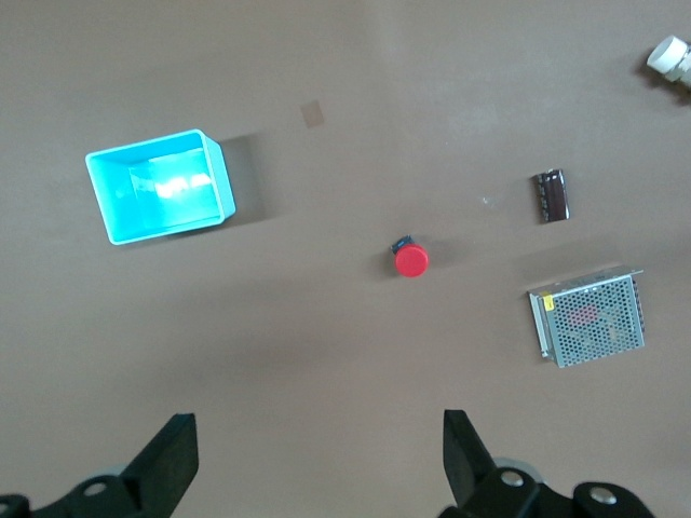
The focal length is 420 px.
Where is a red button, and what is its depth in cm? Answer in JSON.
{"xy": [411, 259], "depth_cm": 48.1}
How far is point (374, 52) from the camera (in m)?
0.511
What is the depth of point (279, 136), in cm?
53.4
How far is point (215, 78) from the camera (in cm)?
52.5
